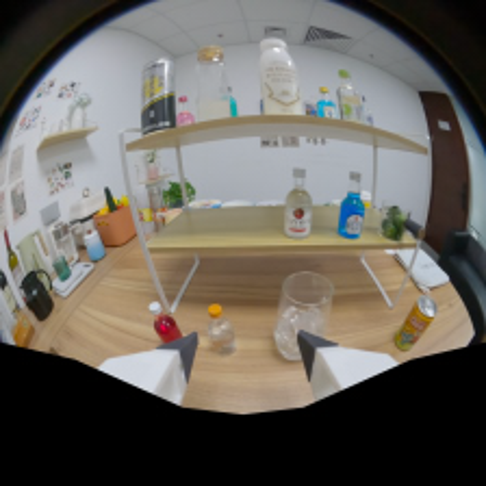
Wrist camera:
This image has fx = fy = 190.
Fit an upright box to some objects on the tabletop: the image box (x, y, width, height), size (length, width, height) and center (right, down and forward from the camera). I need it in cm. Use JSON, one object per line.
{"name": "clear bottle with orange cap", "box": [208, 304, 28, 50], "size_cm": [3.1, 2.9, 9.7], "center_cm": [-3.1, 13.6, 25.1]}

